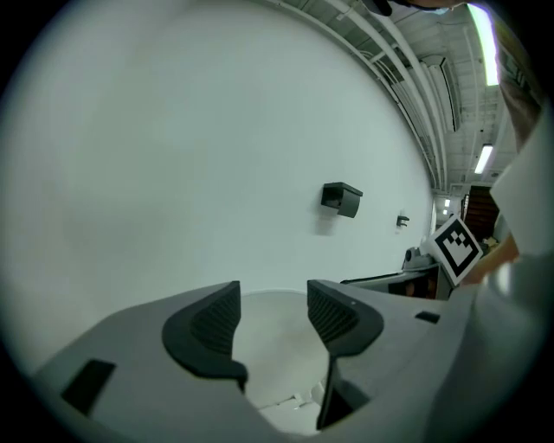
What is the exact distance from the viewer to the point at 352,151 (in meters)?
0.641

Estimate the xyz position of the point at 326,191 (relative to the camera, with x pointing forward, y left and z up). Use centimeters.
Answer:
(56.7, -22.7, 12.8)

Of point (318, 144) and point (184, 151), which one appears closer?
point (184, 151)

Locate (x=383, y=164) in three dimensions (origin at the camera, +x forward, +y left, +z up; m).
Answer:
(0.816, -0.843, 0.434)

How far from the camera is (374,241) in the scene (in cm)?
86.9

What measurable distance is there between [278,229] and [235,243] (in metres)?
0.174

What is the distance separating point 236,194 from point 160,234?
292 millimetres

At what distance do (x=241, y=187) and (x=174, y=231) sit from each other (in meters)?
0.273

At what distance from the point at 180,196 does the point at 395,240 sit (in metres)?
1.751

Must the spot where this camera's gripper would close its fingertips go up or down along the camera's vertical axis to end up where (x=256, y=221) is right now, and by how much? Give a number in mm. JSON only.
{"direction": "up", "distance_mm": 45}

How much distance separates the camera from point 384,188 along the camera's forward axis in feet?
2.789

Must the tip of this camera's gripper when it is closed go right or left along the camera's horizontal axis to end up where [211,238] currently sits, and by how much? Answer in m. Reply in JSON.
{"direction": "left", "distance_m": 0.232}

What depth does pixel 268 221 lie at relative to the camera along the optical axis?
49.3 centimetres

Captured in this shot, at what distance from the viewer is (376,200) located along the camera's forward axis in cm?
80.9

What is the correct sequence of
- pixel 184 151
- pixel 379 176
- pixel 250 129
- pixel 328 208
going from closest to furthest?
pixel 184 151, pixel 250 129, pixel 328 208, pixel 379 176

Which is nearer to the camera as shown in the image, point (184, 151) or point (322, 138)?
point (184, 151)

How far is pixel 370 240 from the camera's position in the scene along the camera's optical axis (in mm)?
841

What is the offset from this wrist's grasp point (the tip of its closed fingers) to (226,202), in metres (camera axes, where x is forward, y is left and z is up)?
(0.312, 0.179, 0.113)

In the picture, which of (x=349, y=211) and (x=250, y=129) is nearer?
(x=250, y=129)

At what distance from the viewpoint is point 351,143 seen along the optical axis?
63.1 centimetres

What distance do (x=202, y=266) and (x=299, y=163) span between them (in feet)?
1.791

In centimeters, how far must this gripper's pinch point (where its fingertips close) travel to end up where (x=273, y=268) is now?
44.8

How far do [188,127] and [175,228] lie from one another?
34.1cm

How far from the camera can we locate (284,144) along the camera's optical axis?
0.475 meters

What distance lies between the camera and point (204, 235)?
0.406 m

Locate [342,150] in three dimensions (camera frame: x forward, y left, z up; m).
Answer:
(0.605, -0.346, 0.366)

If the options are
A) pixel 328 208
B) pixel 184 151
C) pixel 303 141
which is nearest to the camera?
pixel 184 151
